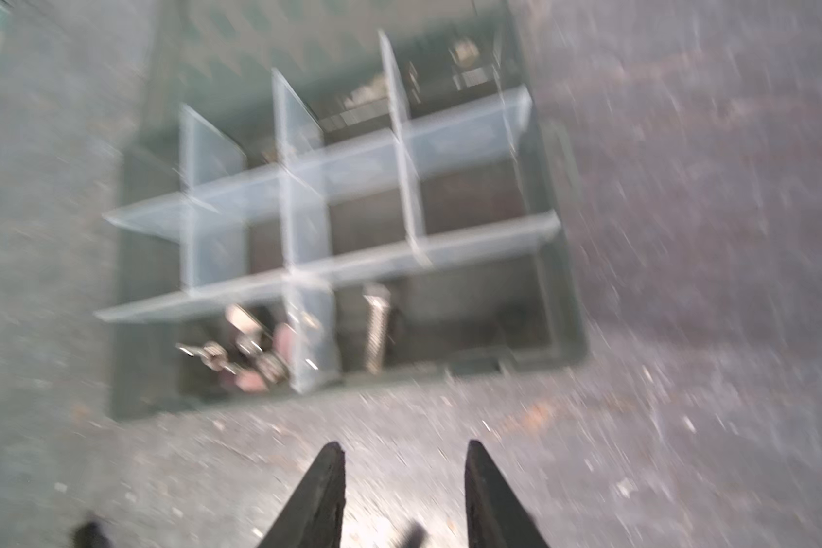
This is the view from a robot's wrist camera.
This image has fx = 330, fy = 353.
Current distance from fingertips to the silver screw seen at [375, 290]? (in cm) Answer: Approximately 12.7 centimetres
